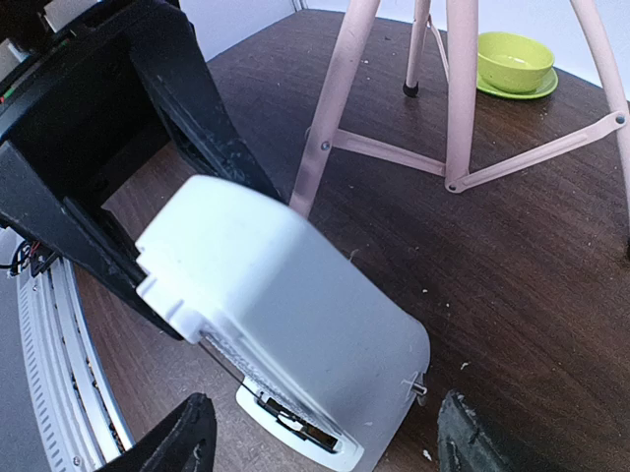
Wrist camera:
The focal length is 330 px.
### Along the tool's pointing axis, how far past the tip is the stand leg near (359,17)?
About 9.0 centimetres.

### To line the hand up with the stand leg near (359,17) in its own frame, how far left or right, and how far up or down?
Move the gripper 1.6 centimetres to the right and 12.4 centimetres up.

